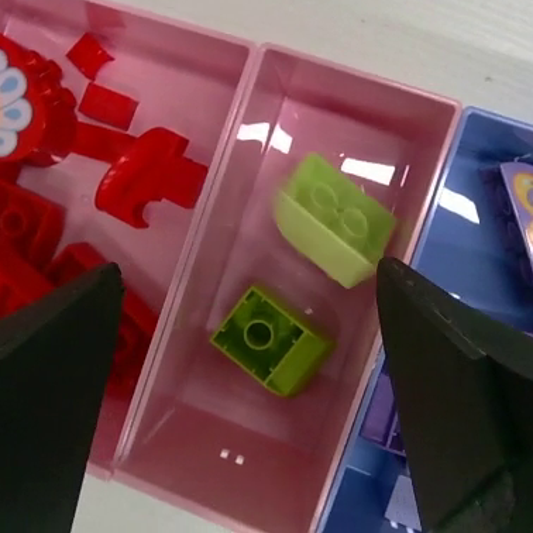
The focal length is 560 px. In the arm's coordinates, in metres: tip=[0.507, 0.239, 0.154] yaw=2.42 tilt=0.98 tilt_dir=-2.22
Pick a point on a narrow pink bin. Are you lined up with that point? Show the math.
Narrow pink bin: pixel (244, 456)
Going straight down, the gripper lands at: (284, 264)
Offset right in the image ~ -0.017 m
Offset up in the image ~ -0.081 m
Image right, in the arm's axes = (cos(yaw), sin(yaw)) = (cos(2.42), sin(2.42)) = (-0.751, 0.661)
Image up, in the arm's axes = (-sin(yaw), cos(yaw)) = (-0.661, -0.751)
Move = offset right * image right + offset up * image up = -0.017 * (-0.751, 0.661) + (-0.081) * (-0.661, -0.751) = (0.066, 0.050) m
New position = tip + move = (0.507, 0.239) + (0.066, 0.050) = (0.573, 0.289) m
Length of the move = sqrt(0.066**2 + 0.050**2) = 0.083 m
Lined up (within 0.02 m)? 0.083 >= 0.02, so no
